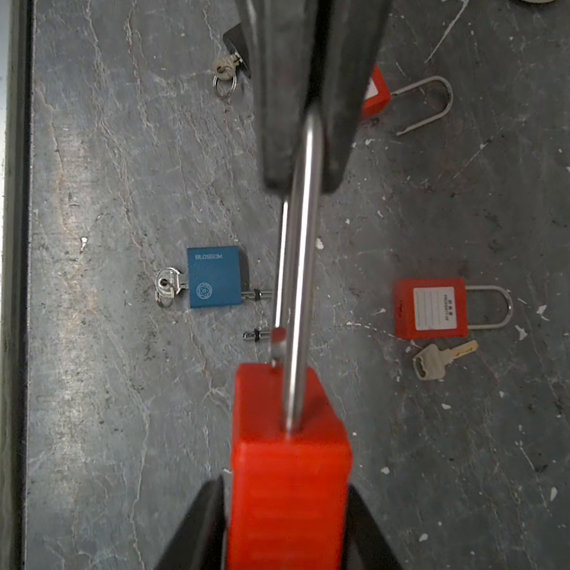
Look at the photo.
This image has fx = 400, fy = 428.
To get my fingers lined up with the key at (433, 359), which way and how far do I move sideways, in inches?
About 4.5 inches to the right, I think.
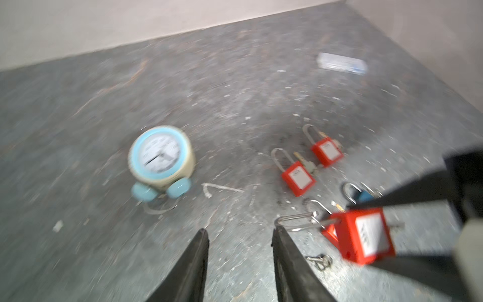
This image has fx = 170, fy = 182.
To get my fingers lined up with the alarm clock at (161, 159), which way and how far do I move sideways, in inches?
About 4.4 inches to the left, I think.
